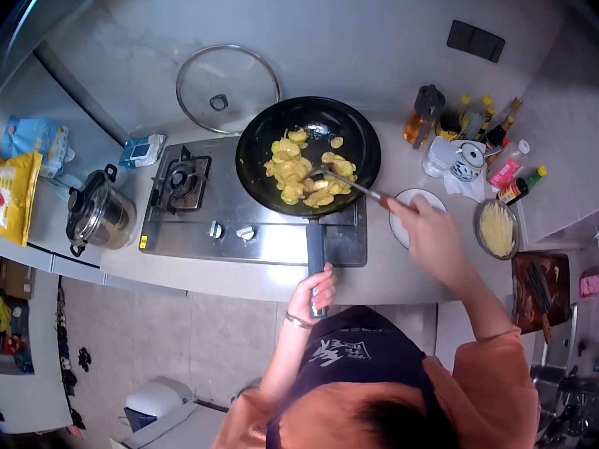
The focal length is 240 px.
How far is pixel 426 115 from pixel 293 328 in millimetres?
630

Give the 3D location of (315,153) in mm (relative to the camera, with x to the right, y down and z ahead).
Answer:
(43, -193, 619)

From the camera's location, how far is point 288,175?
58.2 cm

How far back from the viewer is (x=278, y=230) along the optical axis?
2.057 ft

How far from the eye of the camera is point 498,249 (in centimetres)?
51.2

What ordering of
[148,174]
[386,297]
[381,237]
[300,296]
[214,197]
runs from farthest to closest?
[148,174] → [214,197] → [381,237] → [386,297] → [300,296]

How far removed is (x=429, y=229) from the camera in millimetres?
261

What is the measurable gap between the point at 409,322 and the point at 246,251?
4.385 feet

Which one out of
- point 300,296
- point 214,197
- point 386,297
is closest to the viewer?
point 300,296

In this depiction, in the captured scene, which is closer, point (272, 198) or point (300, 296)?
point (300, 296)

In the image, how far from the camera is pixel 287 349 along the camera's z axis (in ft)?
1.243

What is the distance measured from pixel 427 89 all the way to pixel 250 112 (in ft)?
1.973

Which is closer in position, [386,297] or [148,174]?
[386,297]

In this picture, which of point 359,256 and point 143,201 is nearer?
point 359,256

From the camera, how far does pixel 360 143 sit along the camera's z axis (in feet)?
1.688

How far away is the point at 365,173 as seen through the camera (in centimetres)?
52.3

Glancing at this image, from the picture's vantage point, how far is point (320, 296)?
1.233 ft

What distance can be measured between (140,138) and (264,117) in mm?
638

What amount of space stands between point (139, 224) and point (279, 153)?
55.3cm

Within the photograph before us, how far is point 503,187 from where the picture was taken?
0.567m

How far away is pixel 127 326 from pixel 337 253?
74.89 inches

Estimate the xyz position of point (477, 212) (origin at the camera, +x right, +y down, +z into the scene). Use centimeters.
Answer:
(54.7, -3.9, 57.7)

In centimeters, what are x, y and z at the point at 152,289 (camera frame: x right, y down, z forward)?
(-110.9, 48.3, 149.2)
